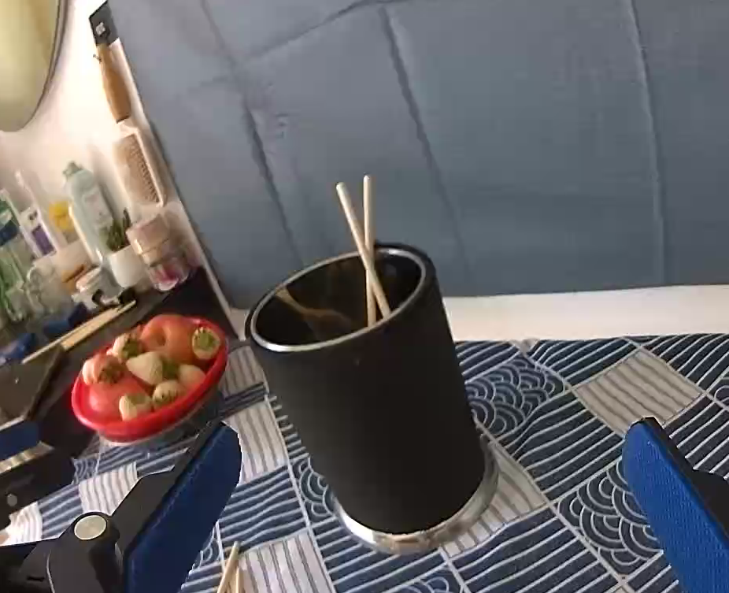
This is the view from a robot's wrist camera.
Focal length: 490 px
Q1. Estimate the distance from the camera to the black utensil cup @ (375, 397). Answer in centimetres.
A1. 22.9 cm.

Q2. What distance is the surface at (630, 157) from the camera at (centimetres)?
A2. 35.0 cm.

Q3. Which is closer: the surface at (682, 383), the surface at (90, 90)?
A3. The surface at (682, 383).

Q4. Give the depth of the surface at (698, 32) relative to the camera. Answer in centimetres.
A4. 26.6 cm.

